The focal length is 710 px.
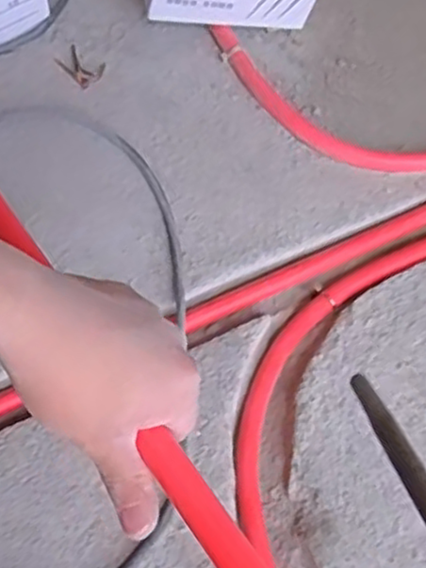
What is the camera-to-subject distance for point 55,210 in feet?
2.290

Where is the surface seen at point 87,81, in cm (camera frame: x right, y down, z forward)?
(-13.7, -21.9, 76.7)

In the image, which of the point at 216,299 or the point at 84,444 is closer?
the point at 84,444

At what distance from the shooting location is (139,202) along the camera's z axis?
28.02 inches

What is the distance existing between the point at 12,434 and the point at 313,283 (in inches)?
12.80

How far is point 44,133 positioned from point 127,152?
0.089 m

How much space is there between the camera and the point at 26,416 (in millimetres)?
630

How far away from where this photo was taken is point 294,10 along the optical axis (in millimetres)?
788

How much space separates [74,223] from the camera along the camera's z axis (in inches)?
27.32

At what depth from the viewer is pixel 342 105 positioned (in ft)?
2.577

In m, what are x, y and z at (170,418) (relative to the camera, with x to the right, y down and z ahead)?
(-0.022, 0.067, 0.348)

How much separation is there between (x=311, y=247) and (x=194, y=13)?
28.4cm

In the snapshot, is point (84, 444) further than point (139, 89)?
No

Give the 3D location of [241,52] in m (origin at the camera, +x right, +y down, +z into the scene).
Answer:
(0.031, -0.255, 0.788)

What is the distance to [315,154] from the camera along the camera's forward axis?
29.54 inches

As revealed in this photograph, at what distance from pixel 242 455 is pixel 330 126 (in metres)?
0.365

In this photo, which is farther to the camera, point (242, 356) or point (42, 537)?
point (242, 356)

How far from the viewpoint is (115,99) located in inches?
30.11

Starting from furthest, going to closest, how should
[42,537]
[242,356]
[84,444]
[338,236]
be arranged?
[338,236] → [242,356] → [42,537] → [84,444]

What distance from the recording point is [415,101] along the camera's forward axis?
2.619 ft

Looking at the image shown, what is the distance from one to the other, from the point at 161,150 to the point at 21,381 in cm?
46.6

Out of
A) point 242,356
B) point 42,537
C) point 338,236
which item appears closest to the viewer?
point 42,537

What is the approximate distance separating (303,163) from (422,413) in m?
0.279
